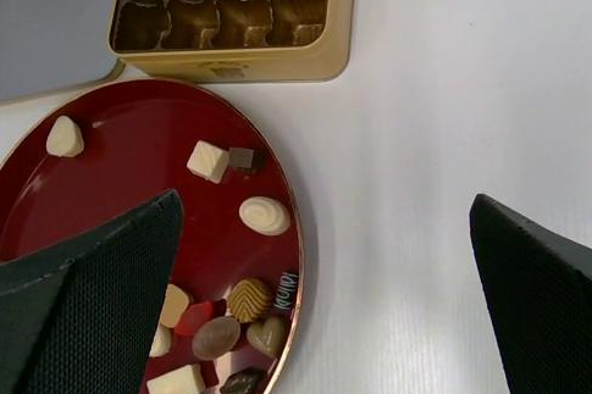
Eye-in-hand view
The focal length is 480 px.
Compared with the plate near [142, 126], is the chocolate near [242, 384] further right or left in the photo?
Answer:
Right
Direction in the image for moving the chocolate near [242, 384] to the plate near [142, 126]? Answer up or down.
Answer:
Up
